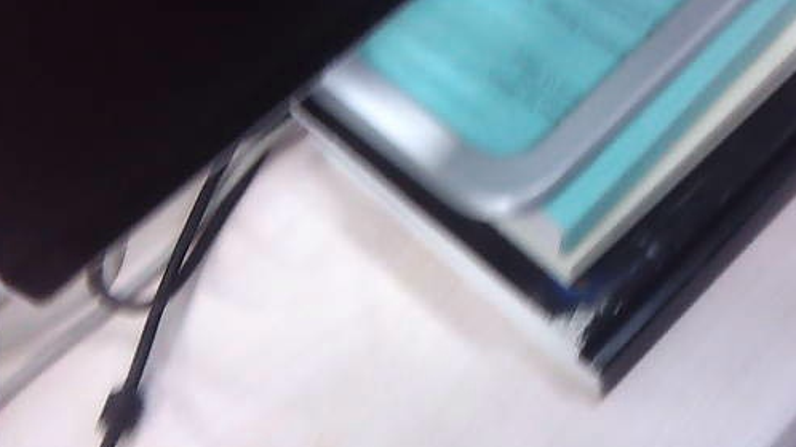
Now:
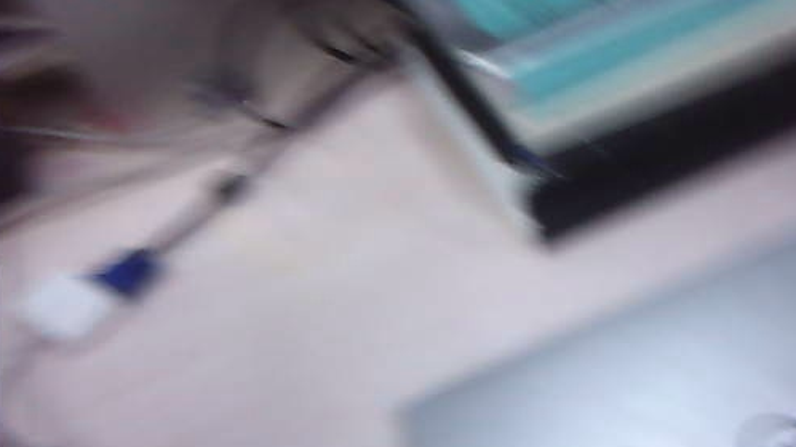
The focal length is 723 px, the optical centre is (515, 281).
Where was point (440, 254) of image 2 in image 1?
[464, 437]
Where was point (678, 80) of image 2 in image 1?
[717, 122]
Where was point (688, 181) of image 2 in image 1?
[739, 238]
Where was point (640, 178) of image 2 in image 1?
[696, 266]
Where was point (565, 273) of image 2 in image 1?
[640, 422]
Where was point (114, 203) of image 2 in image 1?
out of view
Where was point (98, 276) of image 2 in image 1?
out of view
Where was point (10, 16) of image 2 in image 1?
out of view
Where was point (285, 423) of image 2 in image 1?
out of view
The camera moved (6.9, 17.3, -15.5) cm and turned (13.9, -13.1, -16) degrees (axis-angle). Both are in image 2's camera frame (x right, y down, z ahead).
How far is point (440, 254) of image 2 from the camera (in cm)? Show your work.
Match in image 1: (464, 437)
Lens distortion: small
With the camera's turn undone = (464, 437) rotated by (-13.9, 13.1, 16) degrees = (561, 635)
Disparity in y = 635 - 254 = 381 px
Pixels from centre = 635 - 281 = 354 px
Depth = (focal length * move down - pixels from centre * move ahead) / disparity = (723 * 17.3 - 354 * (-15.5)) / 381 = (12507.9 - (-5487)) / 381 = 17994.9 / 381 = 47.2 cm
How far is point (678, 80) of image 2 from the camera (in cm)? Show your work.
Match in image 1: (717, 122)
Lens distortion: small
With the camera's turn undone = (717, 122) rotated by (-13.9, 13.1, 16) degrees = (920, 383)
Disparity in y = 383 - 80 = 303 px
Pixels from centre = 383 - 281 = 102 px
Depth = (focal length * move down - pixels from centre * move ahead) / disparity = (723 * 17.3 - 102 * (-15.5)) / 303 = (12507.9 - (-1581)) / 303 = 14088.9 / 303 = 46.5 cm
